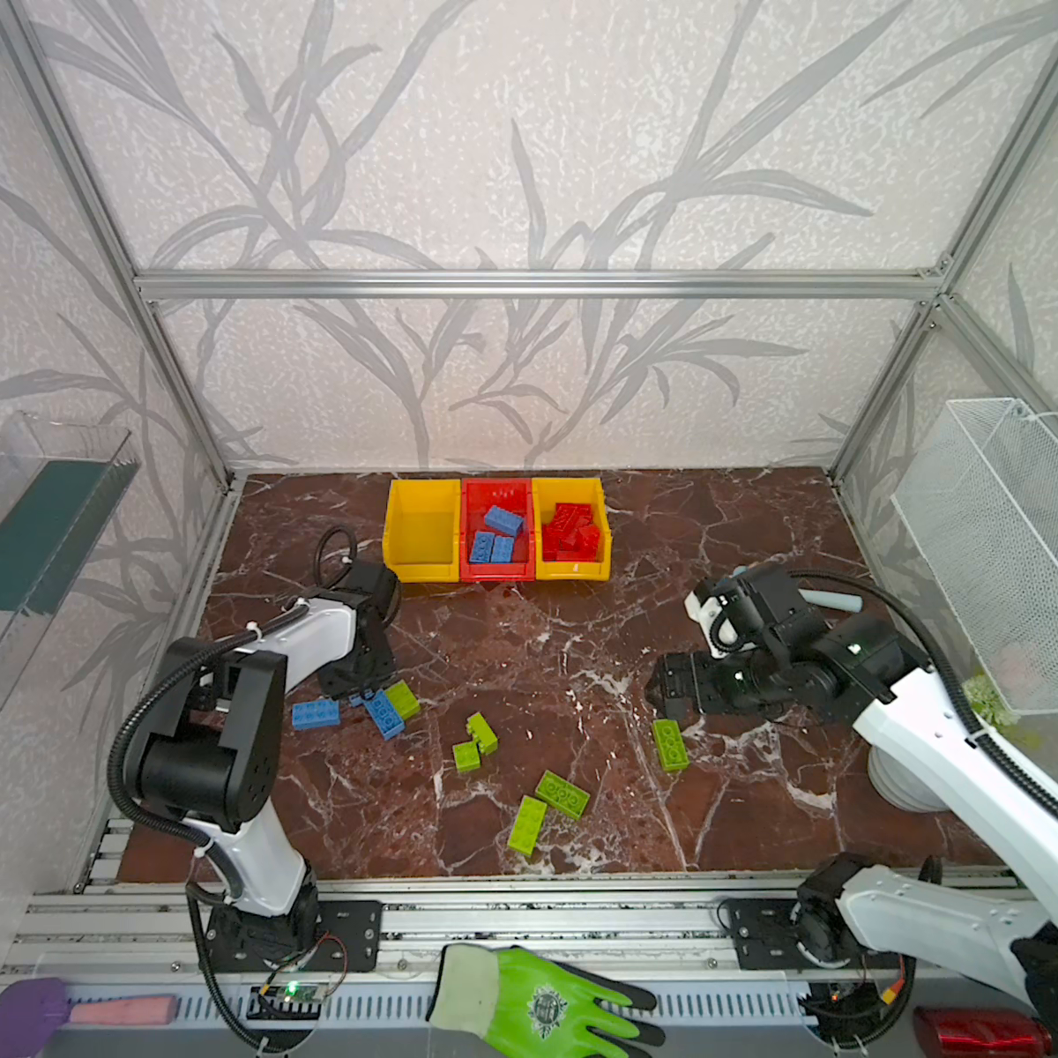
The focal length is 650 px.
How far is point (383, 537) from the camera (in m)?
1.040
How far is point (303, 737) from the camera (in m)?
0.902
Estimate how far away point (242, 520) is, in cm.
116.7
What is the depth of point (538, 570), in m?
1.042
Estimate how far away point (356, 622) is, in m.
0.699
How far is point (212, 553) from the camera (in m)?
1.140
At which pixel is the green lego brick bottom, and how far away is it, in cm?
(528, 822), 81.7 cm
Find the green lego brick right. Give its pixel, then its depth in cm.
(674, 753), 87.3 cm
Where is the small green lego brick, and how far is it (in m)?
(466, 756), 0.874 m
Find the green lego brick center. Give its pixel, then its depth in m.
(479, 729), 0.887 m
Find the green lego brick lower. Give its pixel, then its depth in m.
(554, 788), 0.841 m
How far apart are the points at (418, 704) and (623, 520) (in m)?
0.490
